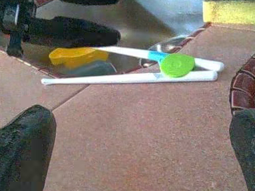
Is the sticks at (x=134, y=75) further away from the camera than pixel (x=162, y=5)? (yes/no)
No
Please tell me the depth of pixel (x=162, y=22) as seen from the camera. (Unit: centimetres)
56.2 cm
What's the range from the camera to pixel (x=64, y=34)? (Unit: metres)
0.214 m
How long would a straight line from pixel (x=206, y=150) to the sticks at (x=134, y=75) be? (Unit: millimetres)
89 mm
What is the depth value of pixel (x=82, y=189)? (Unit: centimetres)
14.3 cm
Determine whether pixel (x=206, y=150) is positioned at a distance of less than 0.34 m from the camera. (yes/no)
Yes
